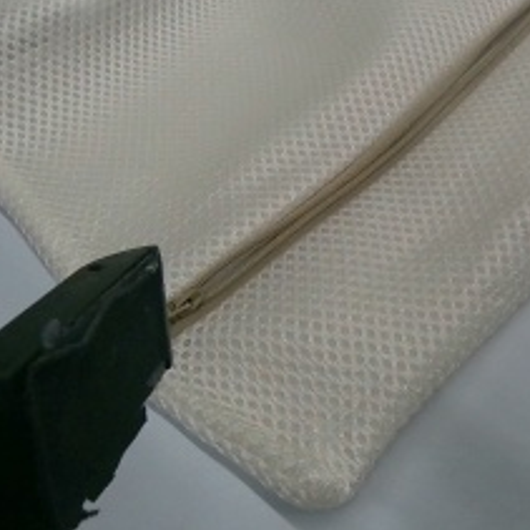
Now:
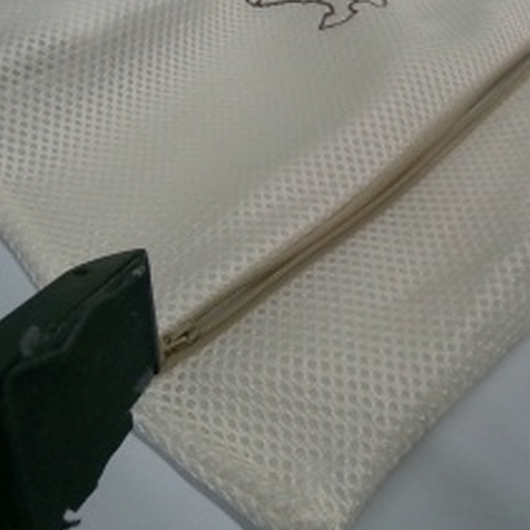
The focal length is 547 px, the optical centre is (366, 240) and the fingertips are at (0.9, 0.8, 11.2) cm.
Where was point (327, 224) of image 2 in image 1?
[330, 186]
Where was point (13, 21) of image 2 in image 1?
out of view
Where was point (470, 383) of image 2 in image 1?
[480, 340]
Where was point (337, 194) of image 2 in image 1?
[339, 155]
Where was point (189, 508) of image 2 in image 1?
[199, 472]
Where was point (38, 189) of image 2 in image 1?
[40, 163]
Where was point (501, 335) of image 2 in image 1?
[510, 291]
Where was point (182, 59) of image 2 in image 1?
[178, 25]
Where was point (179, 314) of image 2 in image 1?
[183, 281]
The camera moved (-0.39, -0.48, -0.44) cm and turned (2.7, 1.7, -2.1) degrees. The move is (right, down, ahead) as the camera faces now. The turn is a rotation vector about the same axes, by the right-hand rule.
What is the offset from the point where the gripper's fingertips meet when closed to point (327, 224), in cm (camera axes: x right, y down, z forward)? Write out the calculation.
Match in image 1: (330, 186)
Lens distortion: small
Without the rotation = (330, 186) rotated by (-2.7, -1.7, 2.1) degrees = (315, 210)
Shift in y = 210 - 224 = -14 px
Pixels from centre = 210 - 240 = -30 px
Depth = (focal length × move down - pixels from centre × move ahead) / shift = (547 × (-0.48) - (-30) × (-0.44)) / (-14) = (-262.56 - 13.2) / (-14) = -275.76 / (-14) = 19.7 cm
Right of the camera = (x - centre x) × depth / focal length = (327 - 366) × 19.7 / 547 = -1.4 cm
Down from the camera = (y - centre y) × depth / focal length = (224 - 240) × 19.7 / 547 = -0.6 cm
Offset = (right, down, depth) - fingertips = (-1.4, -0.6, 19.7) - (0.9, 0.8, 11.2) = (-2.3, -1.4, 8.5) cm
Between the fingers? no
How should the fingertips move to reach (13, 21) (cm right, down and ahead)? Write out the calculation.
Match in image 1: out of view, so can't triangulate
Depth ≈ 24.8 cm
Right of the camera ≈ -16.2 cm
Down from the camera ≈ -10.0 cm
Offset = (right, down, depth) - fingertips = (-16.2, -10.0, 24.8) - (0.9, 0.8, 11.2) = (-17.1, -10.8, 13.6) cm
Between the fingers? no
